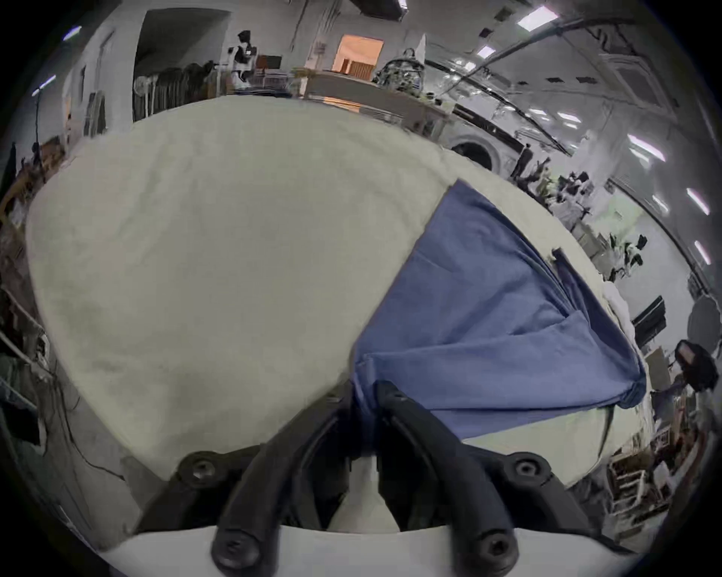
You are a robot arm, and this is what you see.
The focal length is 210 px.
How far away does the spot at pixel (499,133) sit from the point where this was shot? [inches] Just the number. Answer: 39.3
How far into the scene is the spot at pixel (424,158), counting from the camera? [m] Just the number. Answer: 0.430
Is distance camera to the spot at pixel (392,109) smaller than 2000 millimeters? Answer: Yes.
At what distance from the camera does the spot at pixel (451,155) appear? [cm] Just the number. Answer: 61.7
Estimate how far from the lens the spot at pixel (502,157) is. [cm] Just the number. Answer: 111.3
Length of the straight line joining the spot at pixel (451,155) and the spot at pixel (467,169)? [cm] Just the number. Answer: 13.7
